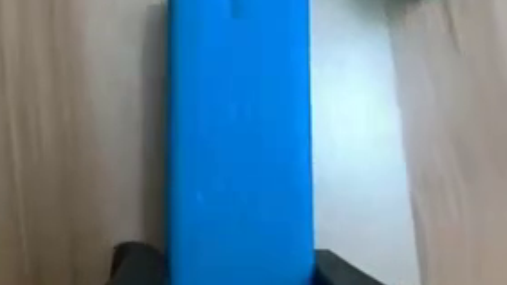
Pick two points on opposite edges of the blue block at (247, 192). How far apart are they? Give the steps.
True size: about 2.4 cm
Opposite edges: (168, 192), (311, 192)
Size in the image = 311 - 168 = 143 px
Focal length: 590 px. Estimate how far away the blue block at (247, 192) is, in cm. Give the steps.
Distance = focal length * true size / size in the image = 590 * 2.4 / 143 = 9.9 cm
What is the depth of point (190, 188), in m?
0.10
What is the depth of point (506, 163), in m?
0.11
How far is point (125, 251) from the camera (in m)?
0.10
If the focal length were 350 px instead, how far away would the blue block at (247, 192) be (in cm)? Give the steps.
Distance = focal length * true size / size in the image = 350 * 2.4 / 143 = 5.9 cm
